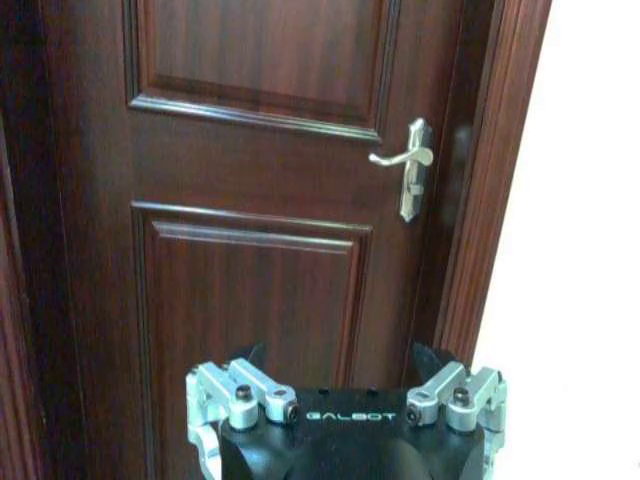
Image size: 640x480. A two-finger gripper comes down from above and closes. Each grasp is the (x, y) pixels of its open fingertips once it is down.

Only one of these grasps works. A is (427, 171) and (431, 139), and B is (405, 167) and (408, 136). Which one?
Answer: B

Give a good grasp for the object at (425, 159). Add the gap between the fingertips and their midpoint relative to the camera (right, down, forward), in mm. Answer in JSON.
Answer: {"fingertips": [[395, 143], [395, 167]], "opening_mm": 32, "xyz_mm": [131, -121, 598]}

